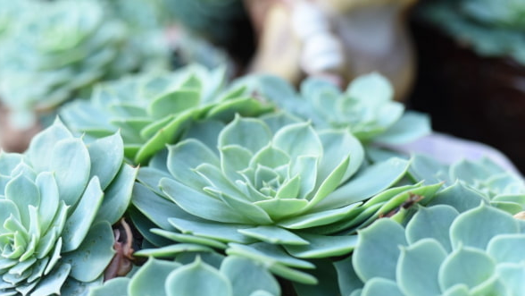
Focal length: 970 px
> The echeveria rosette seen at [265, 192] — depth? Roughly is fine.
In this image, the depth of the echeveria rosette seen at [265, 192] is roughly 0.40 m.
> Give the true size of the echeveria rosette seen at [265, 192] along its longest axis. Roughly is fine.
At full length, the echeveria rosette seen at [265, 192] measures close to 0.12 m.
